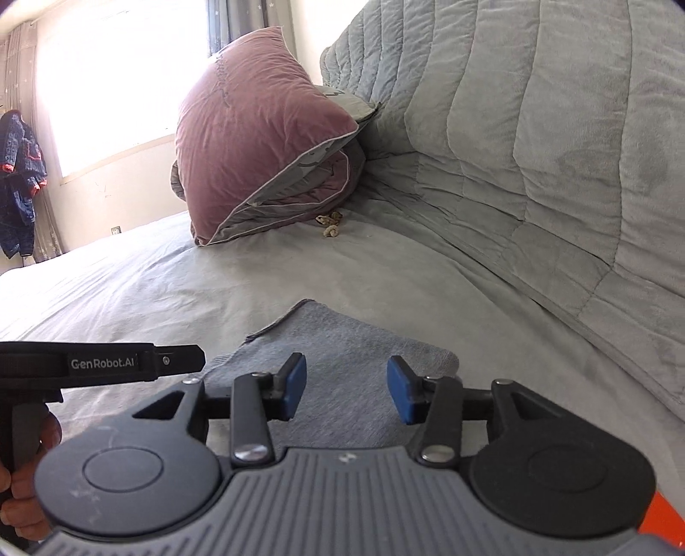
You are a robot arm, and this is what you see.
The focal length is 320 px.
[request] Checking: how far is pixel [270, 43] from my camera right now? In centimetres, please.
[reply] 65.9 cm
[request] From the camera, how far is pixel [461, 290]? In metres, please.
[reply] 0.370 m
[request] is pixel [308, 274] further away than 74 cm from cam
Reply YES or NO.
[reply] NO
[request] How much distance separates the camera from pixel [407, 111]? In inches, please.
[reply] 21.4 in
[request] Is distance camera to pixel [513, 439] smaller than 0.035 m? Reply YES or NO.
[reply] NO
